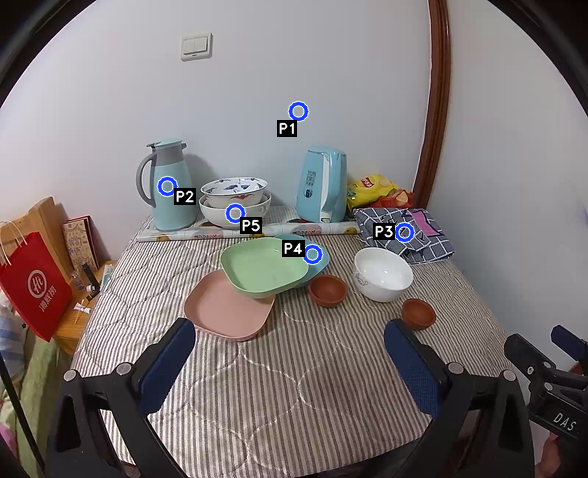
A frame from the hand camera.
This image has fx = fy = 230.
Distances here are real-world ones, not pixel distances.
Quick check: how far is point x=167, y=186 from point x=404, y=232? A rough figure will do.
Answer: 0.63 m
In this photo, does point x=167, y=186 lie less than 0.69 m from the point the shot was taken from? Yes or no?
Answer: yes
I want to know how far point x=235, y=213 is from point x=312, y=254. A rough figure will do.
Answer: 0.20 m
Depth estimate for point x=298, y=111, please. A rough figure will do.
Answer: 0.57 m
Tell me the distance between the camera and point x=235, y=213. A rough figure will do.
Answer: 0.51 m
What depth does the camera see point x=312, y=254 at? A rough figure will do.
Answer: 0.49 m
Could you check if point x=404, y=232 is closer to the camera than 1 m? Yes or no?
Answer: yes
